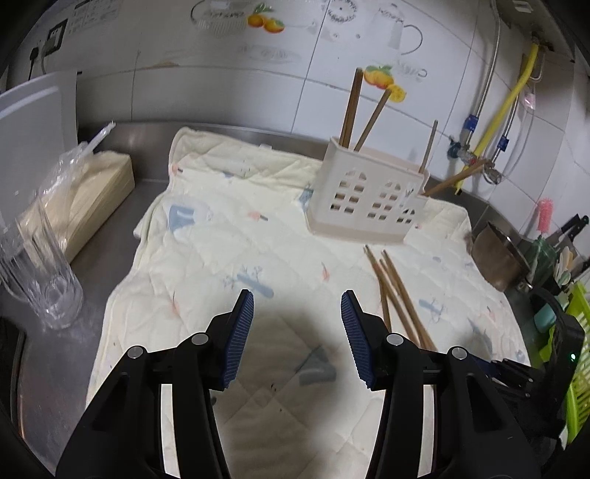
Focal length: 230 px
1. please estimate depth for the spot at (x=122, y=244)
246 mm
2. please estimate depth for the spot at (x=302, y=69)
314 mm
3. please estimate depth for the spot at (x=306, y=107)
361 mm
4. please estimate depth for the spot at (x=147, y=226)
244 mm
